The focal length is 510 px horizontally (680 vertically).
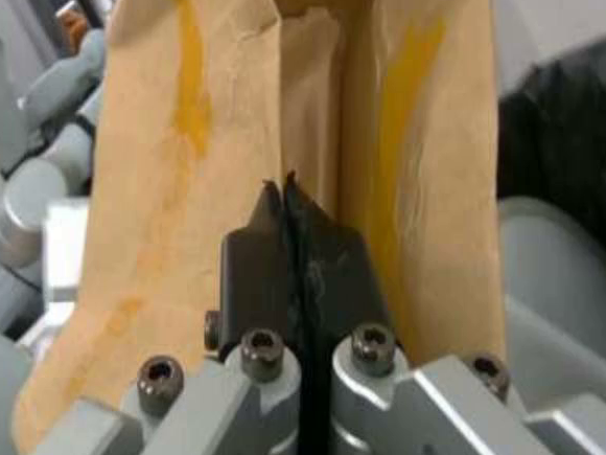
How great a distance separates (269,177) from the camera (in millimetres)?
141

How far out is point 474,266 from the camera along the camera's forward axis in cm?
13.7

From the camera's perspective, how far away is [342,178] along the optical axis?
0.182 metres

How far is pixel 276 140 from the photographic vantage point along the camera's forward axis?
14.2cm

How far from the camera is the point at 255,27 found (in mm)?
144

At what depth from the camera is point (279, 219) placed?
0.416ft

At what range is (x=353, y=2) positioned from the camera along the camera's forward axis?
0.175 meters
